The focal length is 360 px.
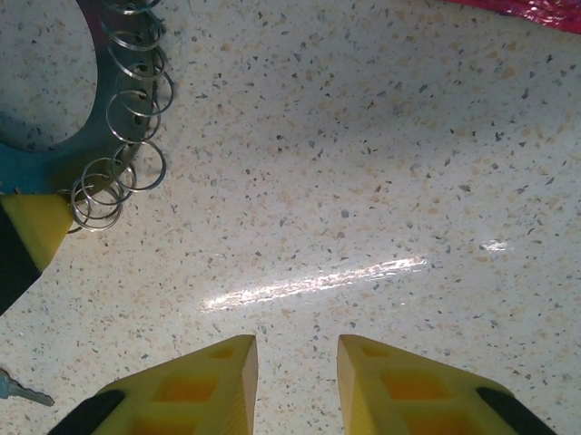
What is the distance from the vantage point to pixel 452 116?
13.7 centimetres

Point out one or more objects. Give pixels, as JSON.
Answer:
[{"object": "keyring", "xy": [45, 167]}]

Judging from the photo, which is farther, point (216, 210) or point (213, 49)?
point (216, 210)

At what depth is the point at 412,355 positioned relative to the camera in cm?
7.7

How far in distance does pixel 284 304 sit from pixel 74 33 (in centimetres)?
15.7

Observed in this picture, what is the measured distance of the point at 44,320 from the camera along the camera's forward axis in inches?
8.53

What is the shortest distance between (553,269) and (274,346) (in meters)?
0.135

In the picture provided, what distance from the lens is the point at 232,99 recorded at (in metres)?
0.151

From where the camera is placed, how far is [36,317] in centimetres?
21.7

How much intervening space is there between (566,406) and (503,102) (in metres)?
0.146

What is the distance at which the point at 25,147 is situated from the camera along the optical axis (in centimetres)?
17.9

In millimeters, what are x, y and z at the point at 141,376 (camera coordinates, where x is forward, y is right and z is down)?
(69, -29, 30)

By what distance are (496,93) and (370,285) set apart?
0.094 meters

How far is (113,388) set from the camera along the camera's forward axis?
0.213 ft

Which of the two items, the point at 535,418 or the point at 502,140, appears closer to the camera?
the point at 535,418

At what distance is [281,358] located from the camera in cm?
19.1

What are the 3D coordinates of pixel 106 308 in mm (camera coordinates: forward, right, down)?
(204, -107, 51)
